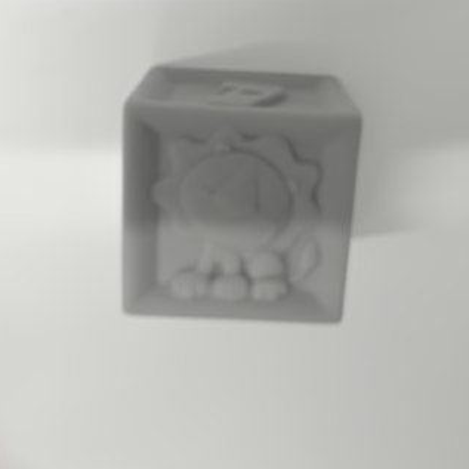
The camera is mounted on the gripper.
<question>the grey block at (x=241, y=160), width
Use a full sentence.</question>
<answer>A grasp on the grey block at (x=241, y=160) requires a jaw opening of about 5.4 centimeters.</answer>
